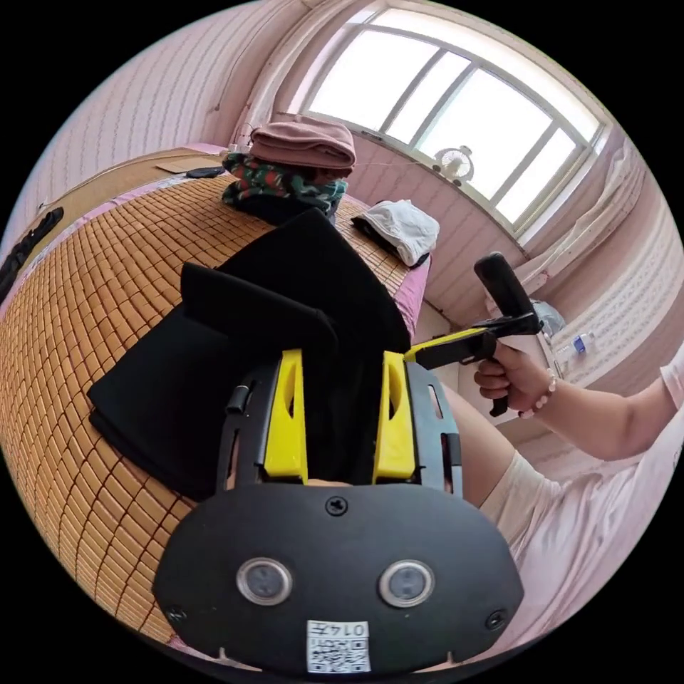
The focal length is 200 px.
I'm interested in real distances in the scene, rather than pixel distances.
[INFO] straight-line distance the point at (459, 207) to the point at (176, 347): 190 cm
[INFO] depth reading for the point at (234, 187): 47 cm
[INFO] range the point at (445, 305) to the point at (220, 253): 200 cm
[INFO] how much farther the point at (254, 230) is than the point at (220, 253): 9 cm
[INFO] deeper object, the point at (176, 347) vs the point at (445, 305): the point at (445, 305)
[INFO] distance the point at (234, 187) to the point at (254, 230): 24 cm
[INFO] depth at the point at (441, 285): 175 cm
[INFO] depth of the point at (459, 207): 122 cm
